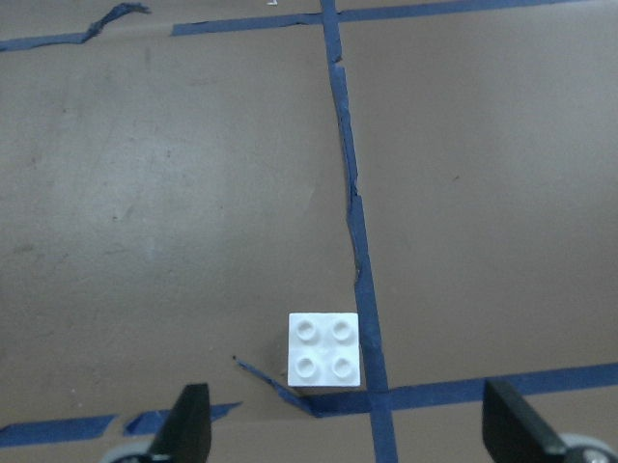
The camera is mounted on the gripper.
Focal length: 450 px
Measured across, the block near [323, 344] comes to 31 mm.
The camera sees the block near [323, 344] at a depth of 200 mm.
